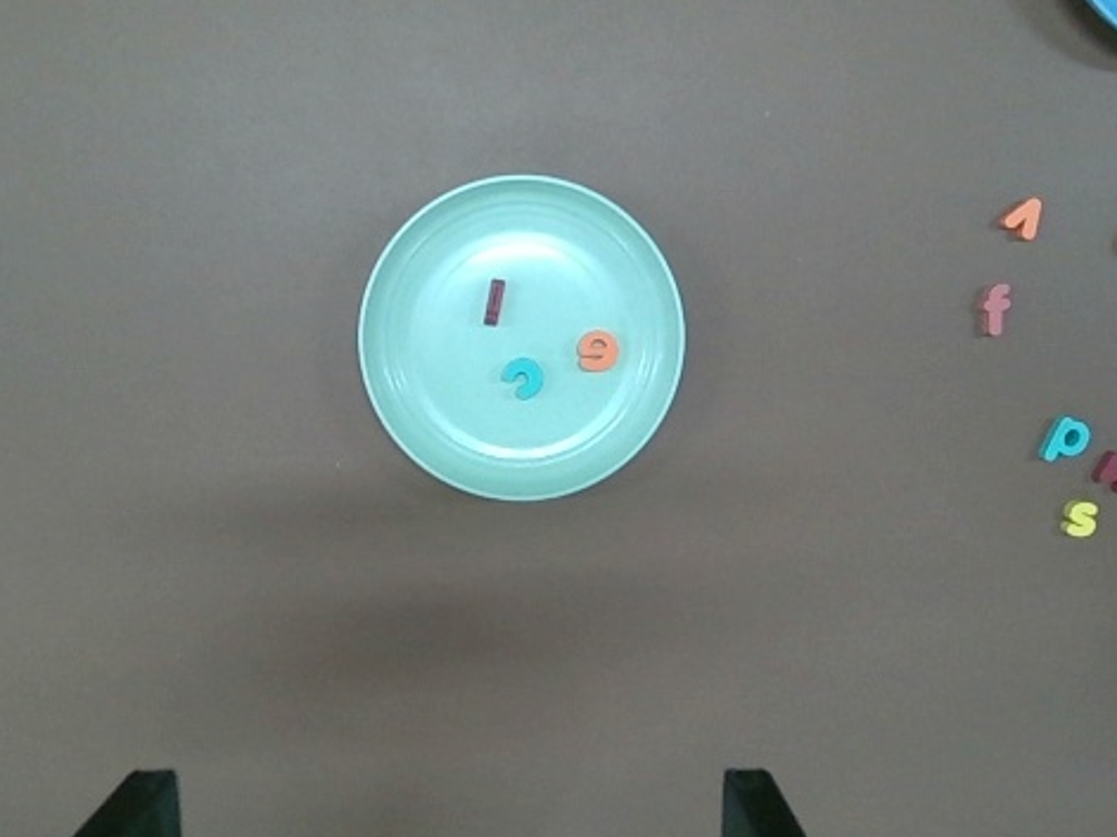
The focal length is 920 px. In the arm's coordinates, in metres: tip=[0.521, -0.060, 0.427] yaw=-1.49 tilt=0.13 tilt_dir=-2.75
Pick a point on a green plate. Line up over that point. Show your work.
Green plate: pixel (435, 397)
Going straight down, the gripper lands at: (469, 400)
Offset right in the picture ~ -0.021 m
Offset up in the picture ~ 0.003 m
Picture right, in the arm's axes = (cos(yaw), sin(yaw)) = (cos(-1.49), sin(-1.49)) = (0.081, -0.997)
Picture up, in the arm's axes = (-sin(yaw), cos(yaw)) = (0.997, 0.081)
Move = offset right * picture right + offset up * picture up = -0.021 * (0.081, -0.997) + 0.003 * (0.997, 0.081) = (0.001, 0.021) m
Goal = tip + move = (0.521, -0.060) + (0.001, 0.021) = (0.522, -0.039) m
Length of the move = sqrt(0.001**2 + 0.021**2) = 0.021 m
Lined up before moving (within 0.02 m)? 0.021 >= 0.02, so no
